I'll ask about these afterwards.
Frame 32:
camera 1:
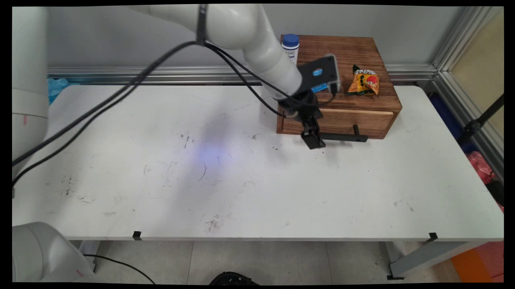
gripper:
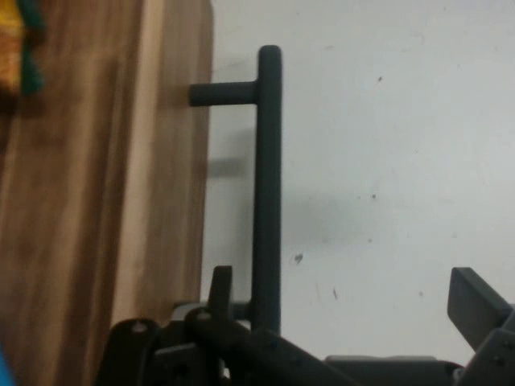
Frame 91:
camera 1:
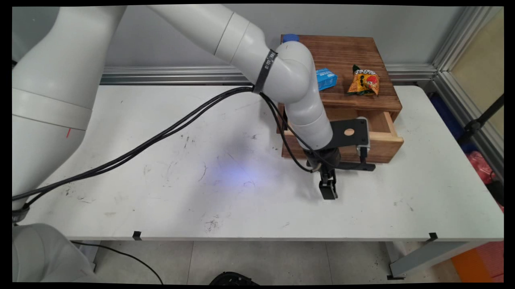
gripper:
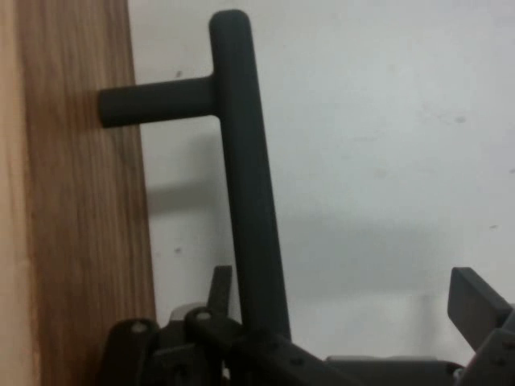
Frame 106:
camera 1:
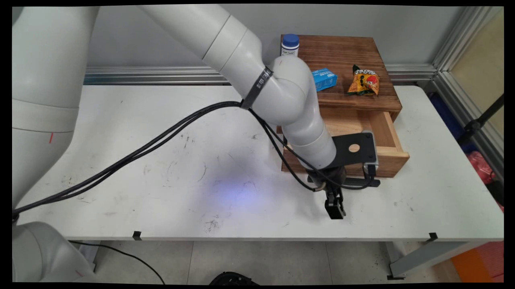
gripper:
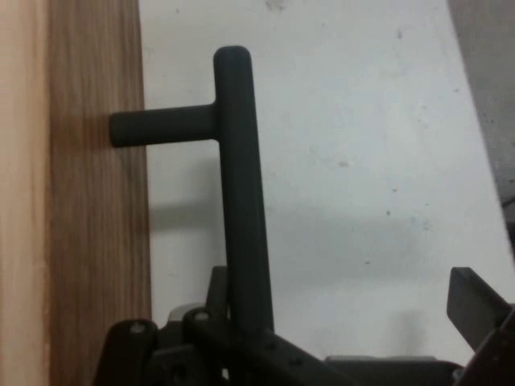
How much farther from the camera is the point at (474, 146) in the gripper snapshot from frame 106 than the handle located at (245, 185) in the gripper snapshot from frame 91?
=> 10.5 cm.
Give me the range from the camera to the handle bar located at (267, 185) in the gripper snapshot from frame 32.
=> Approximately 25.3 cm.
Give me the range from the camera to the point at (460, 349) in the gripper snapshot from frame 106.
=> Approximately 23.2 cm.
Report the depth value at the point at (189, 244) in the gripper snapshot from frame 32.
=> Approximately 27.4 cm.
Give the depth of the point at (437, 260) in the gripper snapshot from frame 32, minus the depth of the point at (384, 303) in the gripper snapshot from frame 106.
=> 7.4 cm.
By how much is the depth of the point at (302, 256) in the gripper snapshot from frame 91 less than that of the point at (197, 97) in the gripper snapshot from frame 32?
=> 5.2 cm.
